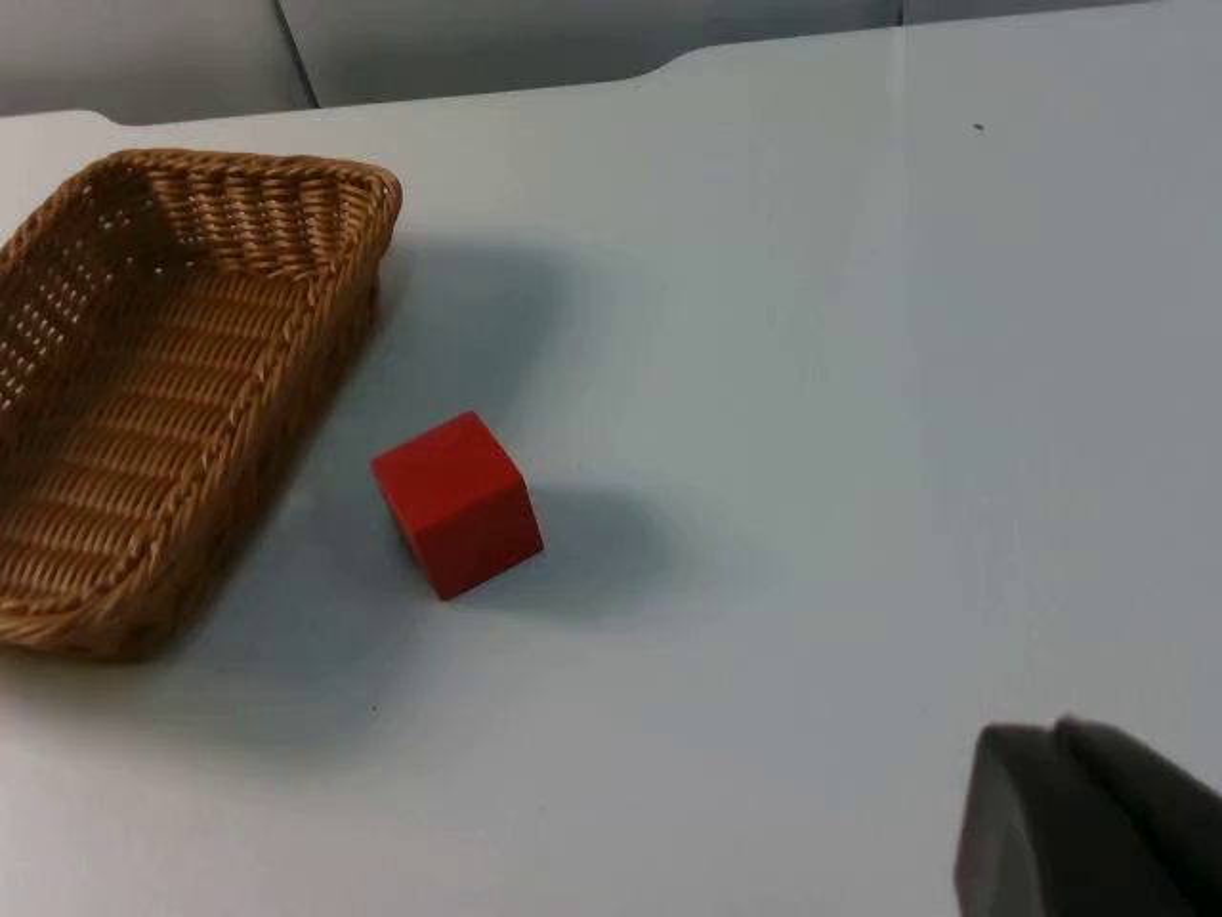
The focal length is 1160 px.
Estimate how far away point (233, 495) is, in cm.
51.0
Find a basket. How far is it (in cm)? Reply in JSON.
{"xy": [188, 291], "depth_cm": 64.7}
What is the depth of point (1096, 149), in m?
0.63
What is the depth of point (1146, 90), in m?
0.65
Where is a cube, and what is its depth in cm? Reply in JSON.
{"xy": [455, 495], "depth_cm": 46.2}
